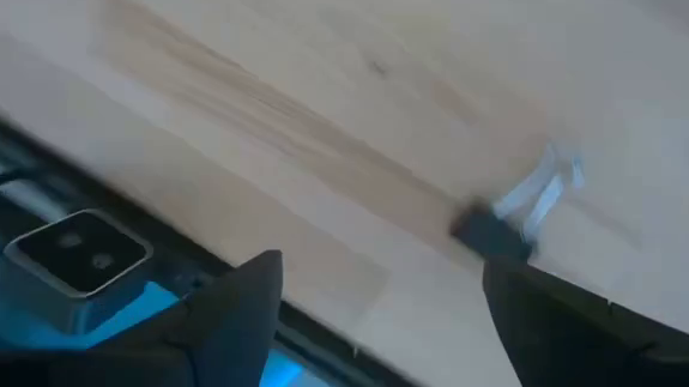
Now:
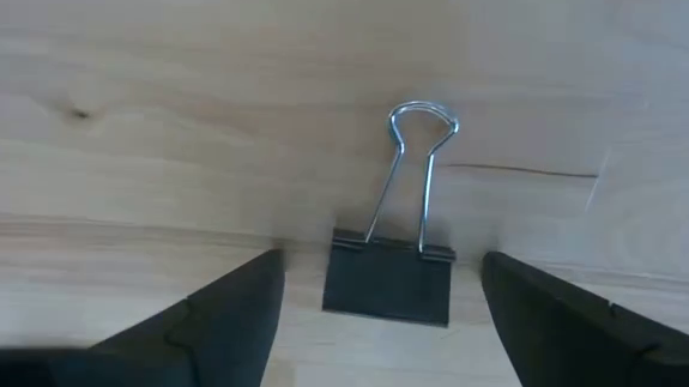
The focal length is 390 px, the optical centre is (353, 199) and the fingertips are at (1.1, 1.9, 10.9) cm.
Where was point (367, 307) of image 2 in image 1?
[478, 247]
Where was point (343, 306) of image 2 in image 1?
[461, 240]
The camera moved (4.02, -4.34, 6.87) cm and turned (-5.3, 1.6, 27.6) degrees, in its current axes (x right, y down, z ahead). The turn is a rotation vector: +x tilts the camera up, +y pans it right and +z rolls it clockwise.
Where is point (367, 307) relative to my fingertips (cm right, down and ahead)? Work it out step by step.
In image 1: (478, 247)
Lens distortion: small
With the camera's turn undone = (478, 247) rotated by (5.3, -1.6, -27.6) degrees = (466, 152)
Shift in y = 152 − 307 = -155 px
Pixels from centre = 152 − 199 = -47 px
Depth = (focal length × move down − pixels from centre × move ahead) / shift = (390 × (-4.34) − (-47) × 6.87) / (-155) = (-1692.6 − (-322.89)) / (-155) = -1369.71 / (-155) = 8.8 cm
Right of the camera = (x − centre x) × depth / focal length = (367 − 353) × 8.8 / 390 = 0.3 cm
Down from the camera = (y − centre y) × depth / focal length = (307 − 199) × 8.8 / 390 = 2.4 cm
Offset = (right, down, depth) − fingertips = (0.3, 2.4, 8.8) − (1.1, 1.9, 10.9) = (-0.8, 0.5, -2.1) cm
If I closed now, would that point be between the fingertips? yes
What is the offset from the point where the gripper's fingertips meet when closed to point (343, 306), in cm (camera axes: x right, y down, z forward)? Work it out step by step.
In image 1: (461, 240)
Lens distortion: small
With the camera's turn undone = (461, 240) rotated by (5.3, -1.6, -27.6) degrees = (448, 153)
Shift in y = 153 − 306 = -153 px
Pixels from centre = 153 − 199 = -46 px
Depth = (focal length × move down − pixels from centre × move ahead) / shift = (390 × (-4.34) − (-46) × 6.87) / (-153) = (-1692.6 − (-316.02)) / (-153) = -1376.58 / (-153) = 9.0 cm
Right of the camera = (x − centre x) × depth / focal length = (343 − 353) × 9.0 / 390 = -0.2 cm
Down from the camera = (y − centre y) × depth / focal length = (306 − 199) × 9.0 / 390 = 2.5 cm
Offset = (right, down, depth) − fingertips = (-0.2, 2.5, 9.0) − (1.1, 1.9, 10.9) = (-1.3, 0.6, -1.9) cm
If I closed now, would that point be between the fingertips? yes
